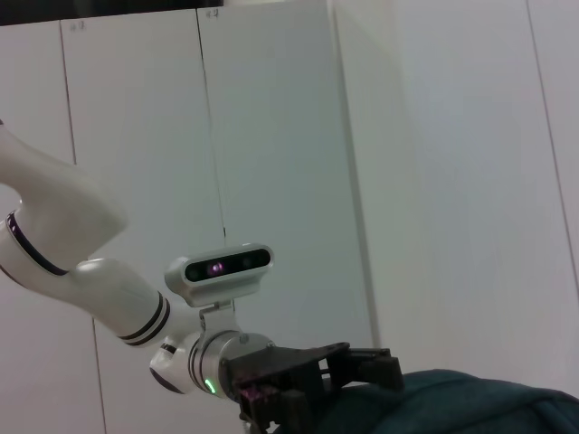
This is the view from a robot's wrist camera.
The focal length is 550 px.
The camera is separated from the spot at (99, 21) by 1.4 metres.
The spot at (85, 111) appears at a camera distance of 1.4 metres.
The spot at (421, 316) is at a depth of 1.1 metres.
The spot at (99, 21) lies at a distance from the spot at (216, 161) of about 0.5 metres.
Measured from the camera, the spot at (519, 256) is 0.7 metres away.
